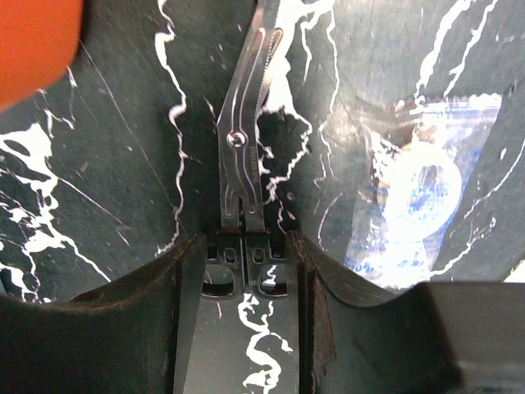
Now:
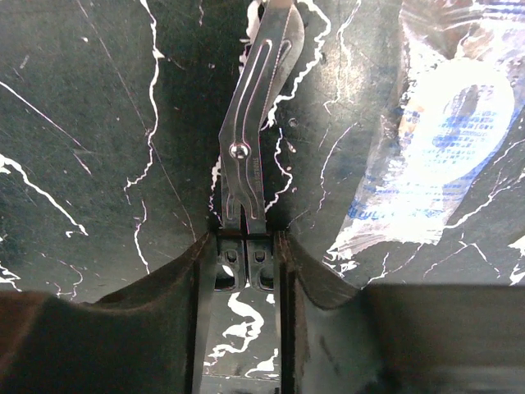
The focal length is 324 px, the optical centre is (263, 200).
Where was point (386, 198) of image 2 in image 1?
[372, 253]
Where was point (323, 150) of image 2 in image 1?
[318, 216]
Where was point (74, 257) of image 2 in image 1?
hidden
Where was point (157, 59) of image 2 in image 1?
[182, 158]
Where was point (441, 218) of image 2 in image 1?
[426, 266]
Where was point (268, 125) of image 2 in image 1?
[270, 200]
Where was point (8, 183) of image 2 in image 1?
[63, 255]
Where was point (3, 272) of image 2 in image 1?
hidden
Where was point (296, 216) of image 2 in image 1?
hidden
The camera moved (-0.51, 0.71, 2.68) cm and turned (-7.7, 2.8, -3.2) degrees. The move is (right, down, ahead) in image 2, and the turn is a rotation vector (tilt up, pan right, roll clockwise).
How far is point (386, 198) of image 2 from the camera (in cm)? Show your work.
Same point in image 1: (372, 253)
Lens distortion: small
With the camera's turn undone = (372, 253) rotated by (7.7, -2.8, 3.2) degrees = (351, 214)
Disparity in x = 351 - 386 = -35 px
Pixels from centre = 351 - 263 = 88 px
Depth = (focal length * move right - pixels from centre * move ahead) / disparity = (324 * (-0.51) - 88 * 2.68) / (-35) = (-165.24 - 235.84) / (-35) = -401.08 / (-35) = 11.5 cm
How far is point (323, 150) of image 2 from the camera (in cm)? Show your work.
Same point in image 1: (318, 216)
Lens distortion: small
With the camera's turn undone = (318, 216) rotated by (7.7, -2.8, 3.2) degrees = (302, 175)
Disparity in y = 175 - 150 = 25 px
Pixels from centre = 175 - 200 = -25 px
Depth = (focal length * move down - pixels from centre * move ahead) / disparity = (324 * 0.71 - (-25) * 2.68) / 25 = (230.04 - (-67)) / 25 = 297.04 / 25 = 11.9 cm
